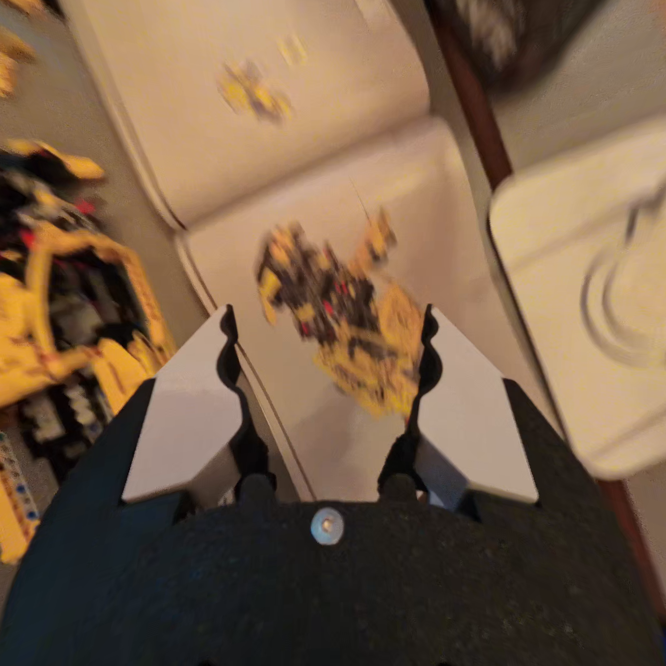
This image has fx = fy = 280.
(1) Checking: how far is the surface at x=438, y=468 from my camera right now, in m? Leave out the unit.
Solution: 0.066
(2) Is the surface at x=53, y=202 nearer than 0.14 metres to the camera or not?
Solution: No
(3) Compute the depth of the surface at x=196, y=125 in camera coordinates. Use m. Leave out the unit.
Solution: 0.176
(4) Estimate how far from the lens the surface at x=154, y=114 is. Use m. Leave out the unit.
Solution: 0.177
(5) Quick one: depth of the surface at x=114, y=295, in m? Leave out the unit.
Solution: 0.195
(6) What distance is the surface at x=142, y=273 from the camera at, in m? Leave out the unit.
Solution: 0.200
